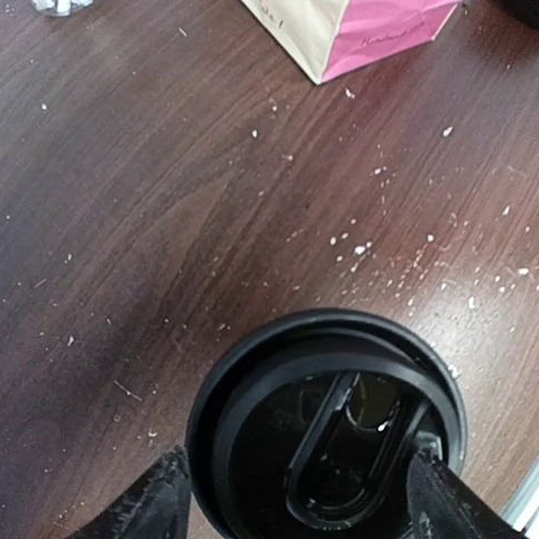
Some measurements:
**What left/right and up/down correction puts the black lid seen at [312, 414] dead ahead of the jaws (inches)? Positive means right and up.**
(0.1, 0.6)

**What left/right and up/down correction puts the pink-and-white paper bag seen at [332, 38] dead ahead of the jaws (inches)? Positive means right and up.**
(0.7, 5.2)

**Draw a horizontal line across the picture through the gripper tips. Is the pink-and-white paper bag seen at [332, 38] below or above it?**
above

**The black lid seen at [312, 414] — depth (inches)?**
3.8

